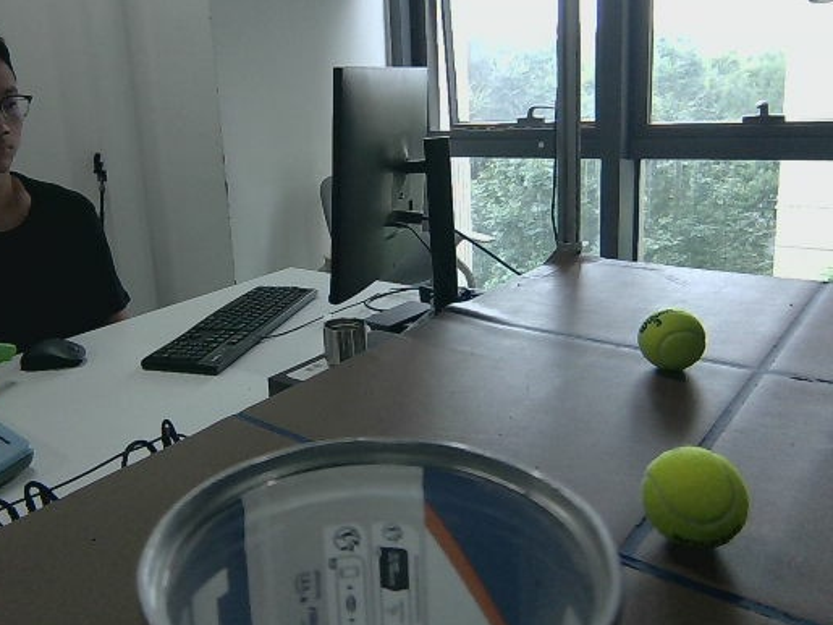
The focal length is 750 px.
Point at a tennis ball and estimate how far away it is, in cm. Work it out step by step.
Pixel: (694, 491)
Edges: (695, 447), (695, 544)
Size in pixels = 544 - 447 = 97 px
True size ≈ 6.3 cm
Distance from the camera = focal length · true size / size in pixels = 750 · 6.3 / 97 = 48.7 cm
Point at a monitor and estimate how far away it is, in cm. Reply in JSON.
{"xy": [382, 240], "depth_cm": 118.0}
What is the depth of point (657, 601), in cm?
47.1
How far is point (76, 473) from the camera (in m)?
0.891
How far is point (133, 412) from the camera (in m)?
1.057
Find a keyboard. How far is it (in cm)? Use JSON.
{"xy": [206, 348], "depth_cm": 124.7}
